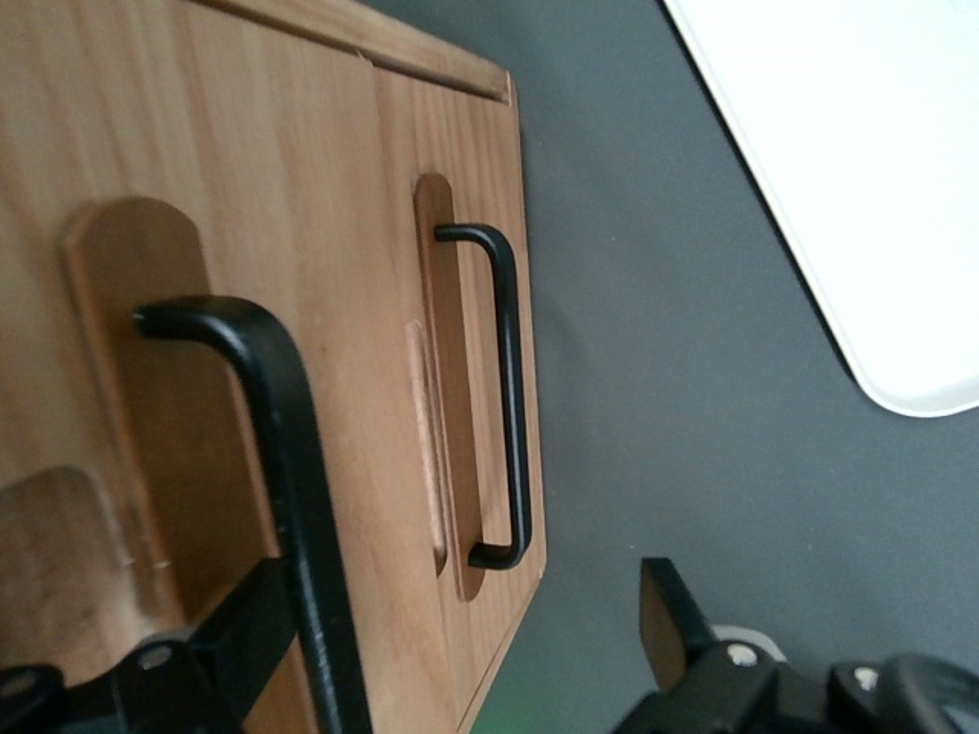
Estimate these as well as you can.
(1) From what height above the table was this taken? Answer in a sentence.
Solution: The camera is at 36.5 cm.
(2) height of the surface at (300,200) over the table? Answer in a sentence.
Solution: It's 22.0 cm up.
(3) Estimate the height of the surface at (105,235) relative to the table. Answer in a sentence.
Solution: Its height is 28.4 cm.
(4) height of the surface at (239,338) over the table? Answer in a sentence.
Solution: Its height is 28.1 cm.
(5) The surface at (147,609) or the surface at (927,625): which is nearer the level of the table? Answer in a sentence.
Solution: It's the surface at (927,625).
